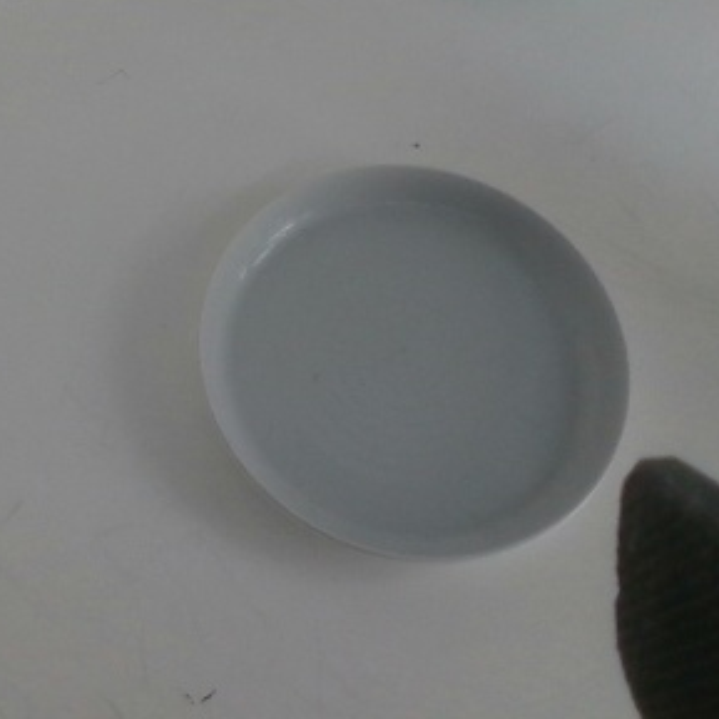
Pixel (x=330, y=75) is 0.0 cm above the table.
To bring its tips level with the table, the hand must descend 33.4 cm.
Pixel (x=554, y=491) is 1.7 cm above the table.
